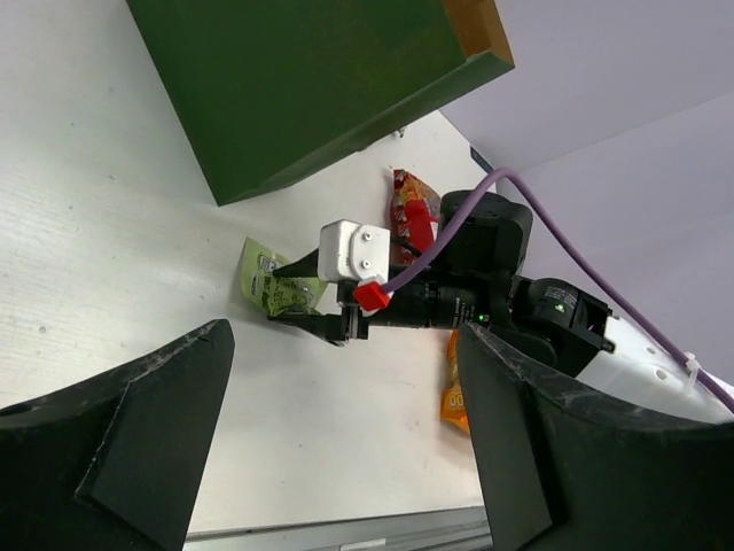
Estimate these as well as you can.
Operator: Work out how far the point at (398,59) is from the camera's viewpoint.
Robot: about 11.6 inches
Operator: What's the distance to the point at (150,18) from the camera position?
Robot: about 15.8 inches
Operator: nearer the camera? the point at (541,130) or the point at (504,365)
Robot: the point at (504,365)
